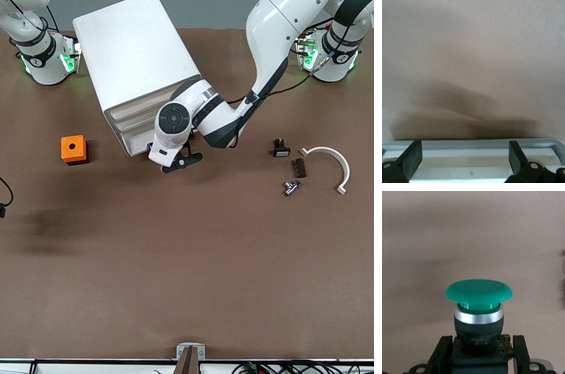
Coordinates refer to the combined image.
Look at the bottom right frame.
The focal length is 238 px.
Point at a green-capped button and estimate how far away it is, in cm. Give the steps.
Position in the image: (479, 294)
Endpoints: (445, 294), (512, 294)
Span in the image = 512 − 445 = 67 px
True span ≈ 3.8 cm
Distance = focal length × true span ÷ span in the image = 238 × 3.8 ÷ 67 = 13.5 cm
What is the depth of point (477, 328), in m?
0.130
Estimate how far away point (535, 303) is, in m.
0.294
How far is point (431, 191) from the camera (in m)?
0.250
